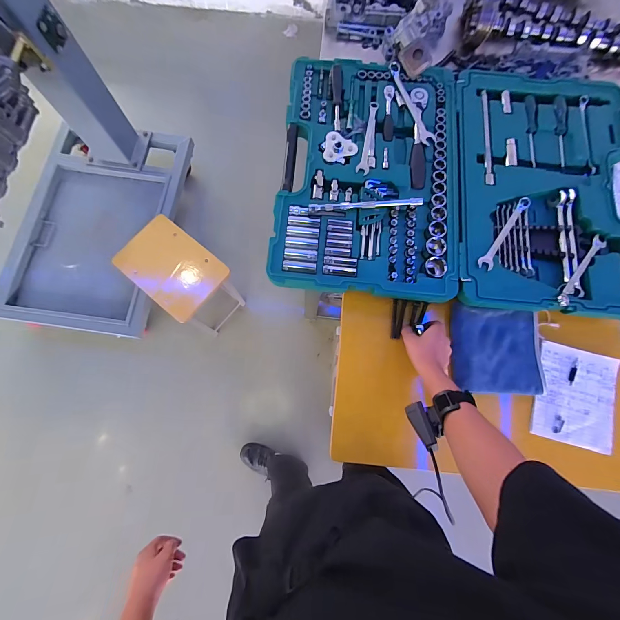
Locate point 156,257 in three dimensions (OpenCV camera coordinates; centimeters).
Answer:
(-51.5, -17.5, 105.7)

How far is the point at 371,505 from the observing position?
1.447 feet

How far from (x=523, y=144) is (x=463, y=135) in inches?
5.37

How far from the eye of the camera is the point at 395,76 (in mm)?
712

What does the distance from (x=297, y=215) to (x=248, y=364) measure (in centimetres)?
94.0

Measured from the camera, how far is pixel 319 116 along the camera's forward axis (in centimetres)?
69.5

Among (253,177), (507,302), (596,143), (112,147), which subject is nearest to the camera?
(507,302)

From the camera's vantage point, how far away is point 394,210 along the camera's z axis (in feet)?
2.12

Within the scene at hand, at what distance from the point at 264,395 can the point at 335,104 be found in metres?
1.14

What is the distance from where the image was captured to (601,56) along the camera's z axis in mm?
782

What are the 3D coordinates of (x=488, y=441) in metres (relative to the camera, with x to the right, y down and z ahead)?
(0.225, 0.165, 0.398)

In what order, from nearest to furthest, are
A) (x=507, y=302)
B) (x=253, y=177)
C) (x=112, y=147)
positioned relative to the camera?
1. (x=507, y=302)
2. (x=112, y=147)
3. (x=253, y=177)

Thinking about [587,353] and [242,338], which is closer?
[587,353]

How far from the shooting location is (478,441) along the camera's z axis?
0.41 m

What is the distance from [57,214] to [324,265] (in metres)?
1.37

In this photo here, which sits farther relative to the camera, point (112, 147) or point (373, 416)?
point (112, 147)

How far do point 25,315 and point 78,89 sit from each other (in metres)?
0.85

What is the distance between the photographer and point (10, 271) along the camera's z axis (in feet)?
4.12

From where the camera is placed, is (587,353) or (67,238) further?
(67,238)

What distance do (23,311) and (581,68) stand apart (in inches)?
76.66

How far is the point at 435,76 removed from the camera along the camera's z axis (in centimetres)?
72.1

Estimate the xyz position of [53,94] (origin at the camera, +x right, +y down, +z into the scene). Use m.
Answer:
(-0.896, -0.754, 1.103)

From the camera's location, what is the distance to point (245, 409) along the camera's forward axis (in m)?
1.41
